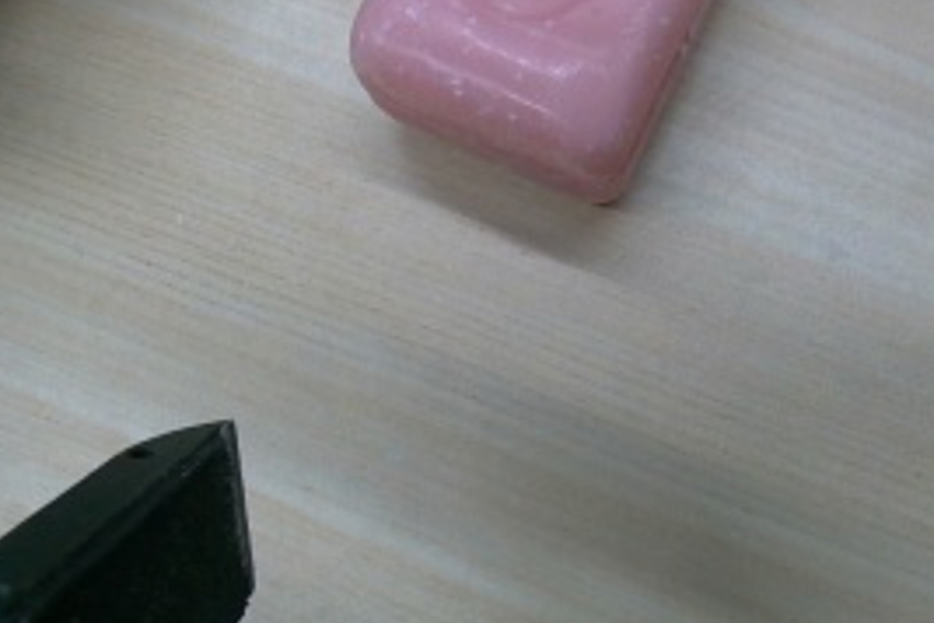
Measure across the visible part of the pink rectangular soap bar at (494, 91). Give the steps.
True size ≈ 5.1 cm
Edge pixels: (372, 91), (666, 91)
Size in the image = 666 - 372 = 294 px
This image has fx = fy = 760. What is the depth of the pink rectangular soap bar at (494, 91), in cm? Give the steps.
Distance from the camera = focal length · true size / size in the image = 760 · 5.1 / 294 = 13.2 cm
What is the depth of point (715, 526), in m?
0.142
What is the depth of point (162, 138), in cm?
16.0
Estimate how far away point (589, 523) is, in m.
0.144
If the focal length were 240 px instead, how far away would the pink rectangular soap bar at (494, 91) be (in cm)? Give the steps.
Distance from the camera = focal length · true size / size in the image = 240 · 5.1 / 294 = 4.2 cm
